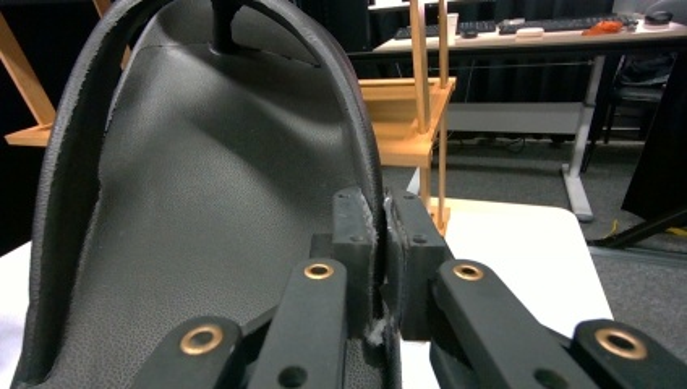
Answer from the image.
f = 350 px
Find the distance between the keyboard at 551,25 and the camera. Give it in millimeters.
1303 millimeters.
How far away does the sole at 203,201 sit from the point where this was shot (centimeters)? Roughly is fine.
16 centimeters.
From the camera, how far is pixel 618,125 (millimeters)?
1981 millimeters.
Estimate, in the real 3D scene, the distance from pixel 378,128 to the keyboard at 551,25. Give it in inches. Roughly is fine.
55 inches.
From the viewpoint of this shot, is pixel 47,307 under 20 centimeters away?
Yes.
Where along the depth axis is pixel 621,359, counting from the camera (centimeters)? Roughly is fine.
5 centimeters.
